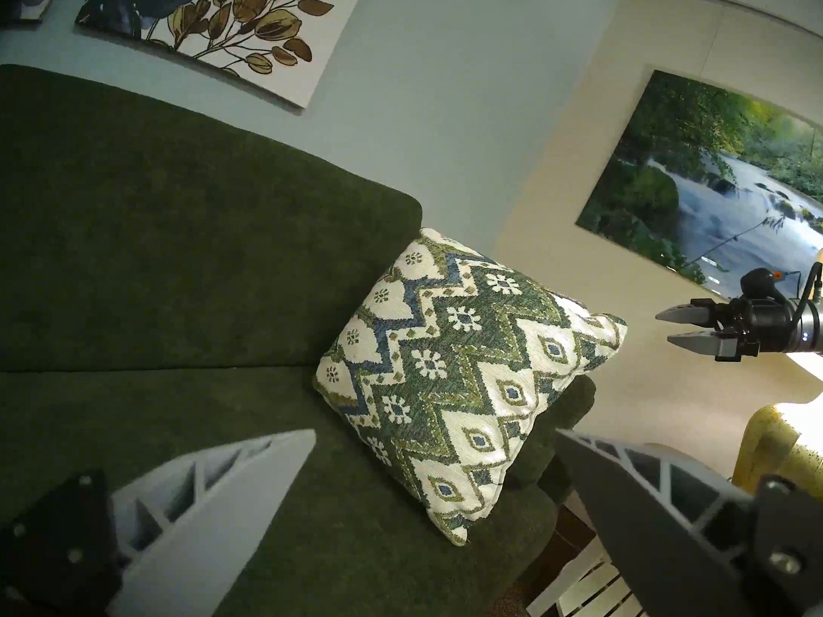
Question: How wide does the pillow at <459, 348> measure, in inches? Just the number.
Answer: 13.5

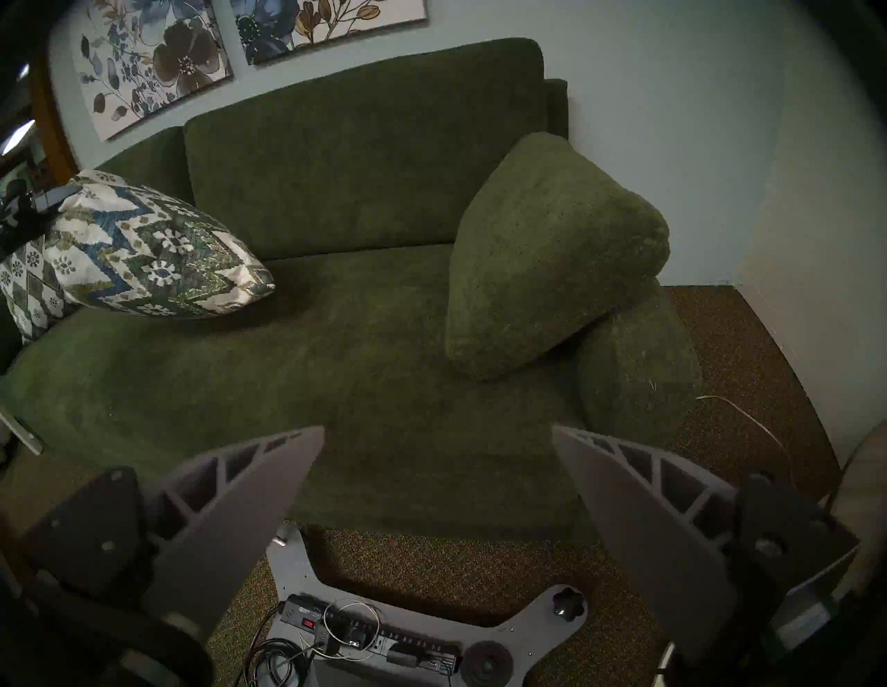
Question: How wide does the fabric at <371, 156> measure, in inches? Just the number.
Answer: 17.3

